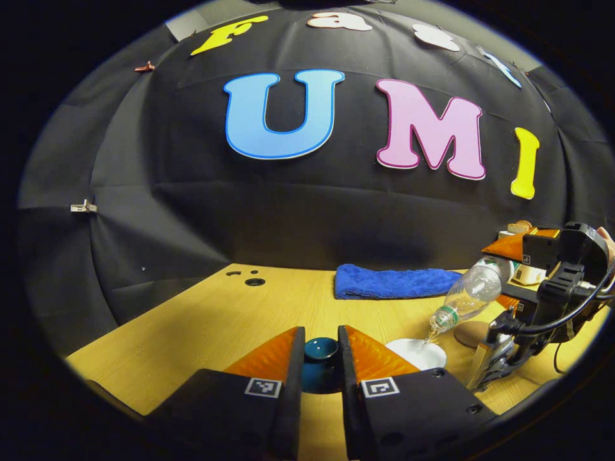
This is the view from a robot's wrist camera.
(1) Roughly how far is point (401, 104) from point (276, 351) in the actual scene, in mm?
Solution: 594 mm
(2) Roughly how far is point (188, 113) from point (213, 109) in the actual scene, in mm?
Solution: 90 mm
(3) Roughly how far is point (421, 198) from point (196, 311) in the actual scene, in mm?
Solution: 590 mm
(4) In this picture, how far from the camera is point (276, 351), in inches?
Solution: 4.0 in or so.
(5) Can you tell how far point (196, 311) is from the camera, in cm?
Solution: It's about 31.8 cm away.
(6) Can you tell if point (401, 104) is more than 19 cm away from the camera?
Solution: yes
